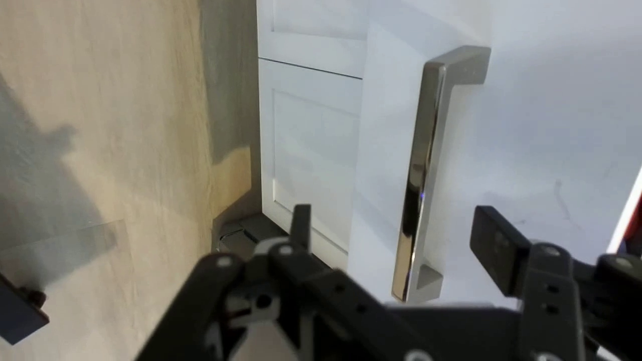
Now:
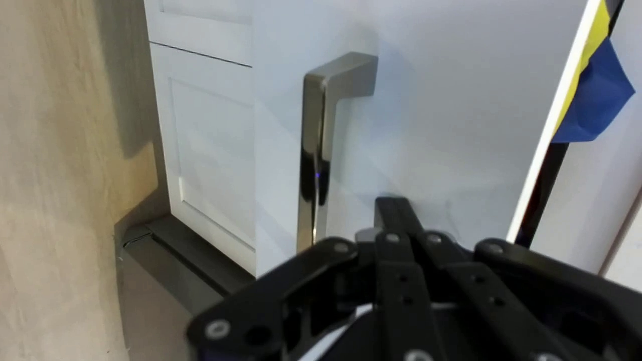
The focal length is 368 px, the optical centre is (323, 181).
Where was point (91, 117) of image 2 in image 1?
[203, 123]
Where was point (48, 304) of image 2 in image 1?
[156, 284]
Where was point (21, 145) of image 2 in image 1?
[150, 145]
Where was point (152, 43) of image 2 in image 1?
[261, 59]
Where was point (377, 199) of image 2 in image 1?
moved
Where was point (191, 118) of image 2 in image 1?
[290, 125]
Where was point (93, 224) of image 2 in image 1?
[196, 218]
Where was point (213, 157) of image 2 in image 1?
[308, 161]
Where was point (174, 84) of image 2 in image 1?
[278, 95]
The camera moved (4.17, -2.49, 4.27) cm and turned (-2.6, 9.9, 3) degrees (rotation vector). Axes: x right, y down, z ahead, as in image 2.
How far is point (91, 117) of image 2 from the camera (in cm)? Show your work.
In image 1: (203, 123)
Lens distortion: small
With the camera's turn undone = (203, 123) rotated by (2.6, -9.9, -3) degrees = (123, 109)
Disparity in x = 123 − 91 = 32 px
Pixels from centre = 123 − 323 = -200 px
Depth = (focal length × move right − pixels from centre × move ahead) / disparity = (368 × 4.17 − (-200) × 4.27) / 32 = (1534.56 − (-854)) / 32 = 2388.56 / 32 = 74.6 cm
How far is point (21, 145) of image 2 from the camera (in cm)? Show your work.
In image 1: (150, 145)
Lens distortion: small
With the camera's turn undone = (150, 145) rotated by (2.6, -9.9, -3) degrees = (61, 135)
Disparity in x = 61 − 21 = 40 px
Pixels from centre = 61 − 323 = -262 px
Depth = (focal length × move right − pixels from centre × move ahead) / disparity = (368 × 4.17 − (-262) × 4.27) / 40 = (1534.56 − (-1118.74)) / 40 = 2653.3 / 40 = 66.3 cm
